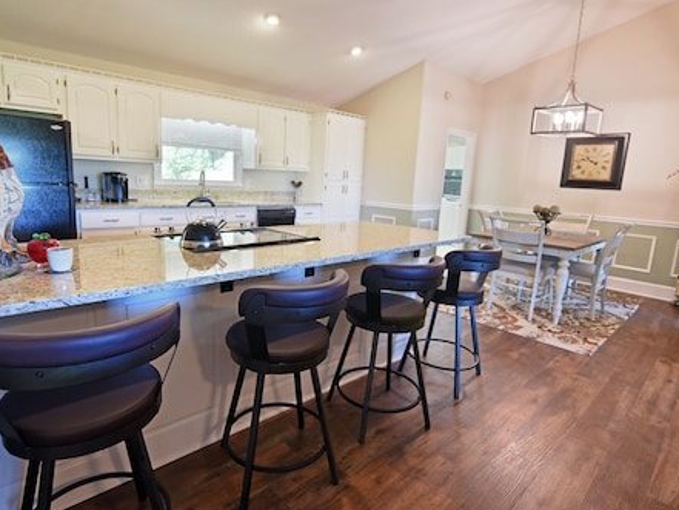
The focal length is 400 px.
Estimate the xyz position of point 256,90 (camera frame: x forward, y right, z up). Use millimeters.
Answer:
(4890, -1045, 2045)

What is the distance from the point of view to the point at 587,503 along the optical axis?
1750mm

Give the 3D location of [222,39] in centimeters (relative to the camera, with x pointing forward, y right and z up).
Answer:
(369, -111, 204)

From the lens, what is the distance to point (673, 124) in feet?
15.2

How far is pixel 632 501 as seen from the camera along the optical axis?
1780 mm

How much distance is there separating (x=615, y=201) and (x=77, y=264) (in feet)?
18.5

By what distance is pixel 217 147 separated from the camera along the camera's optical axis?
468 cm

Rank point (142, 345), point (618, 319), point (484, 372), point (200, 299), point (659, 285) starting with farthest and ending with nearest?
1. point (659, 285)
2. point (618, 319)
3. point (484, 372)
4. point (200, 299)
5. point (142, 345)

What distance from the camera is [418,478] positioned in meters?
1.81

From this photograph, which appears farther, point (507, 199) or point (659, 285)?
point (507, 199)

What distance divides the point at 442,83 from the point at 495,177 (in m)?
1.62

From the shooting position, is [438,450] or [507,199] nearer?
[438,450]

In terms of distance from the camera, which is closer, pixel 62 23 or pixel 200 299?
pixel 200 299

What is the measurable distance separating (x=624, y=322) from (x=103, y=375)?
449 cm

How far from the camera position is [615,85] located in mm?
4909

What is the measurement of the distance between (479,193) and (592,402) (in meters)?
4.11

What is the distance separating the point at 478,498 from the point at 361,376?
41.6 inches

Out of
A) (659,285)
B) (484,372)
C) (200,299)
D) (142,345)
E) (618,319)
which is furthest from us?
(659,285)

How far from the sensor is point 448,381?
8.79ft

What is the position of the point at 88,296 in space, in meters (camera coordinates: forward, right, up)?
(1.17, -0.75, -0.12)

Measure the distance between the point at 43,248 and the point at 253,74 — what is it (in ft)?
12.1

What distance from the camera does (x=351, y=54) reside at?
4.39 metres

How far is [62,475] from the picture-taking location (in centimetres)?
148
